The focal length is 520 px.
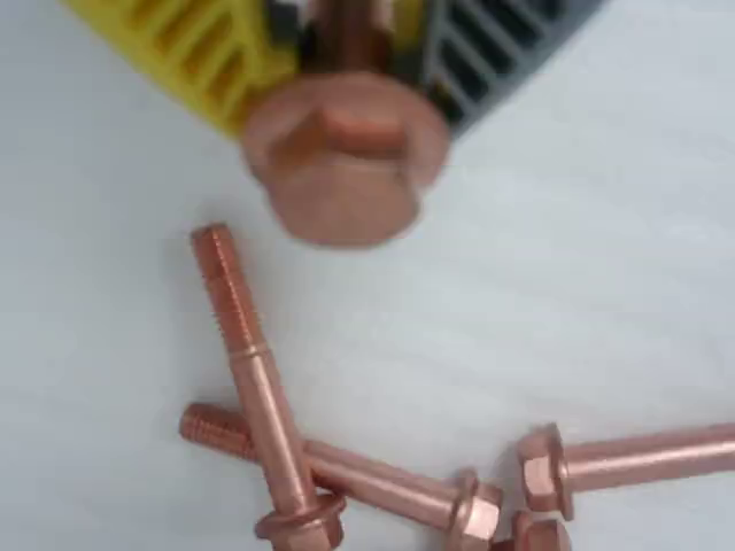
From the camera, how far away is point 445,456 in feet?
0.581

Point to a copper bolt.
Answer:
[345,161]

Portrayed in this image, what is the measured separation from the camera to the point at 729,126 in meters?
0.168
